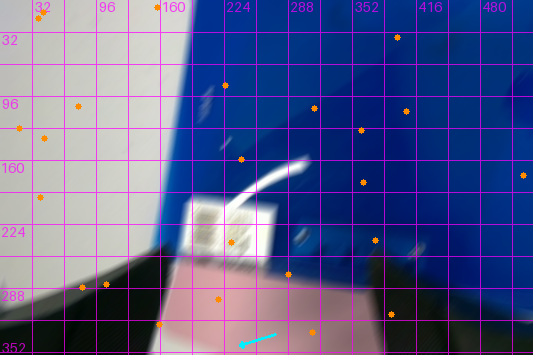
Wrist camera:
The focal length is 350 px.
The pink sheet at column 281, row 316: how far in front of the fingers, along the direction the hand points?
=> 31 mm
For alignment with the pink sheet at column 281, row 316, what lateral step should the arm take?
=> 7 mm to the right
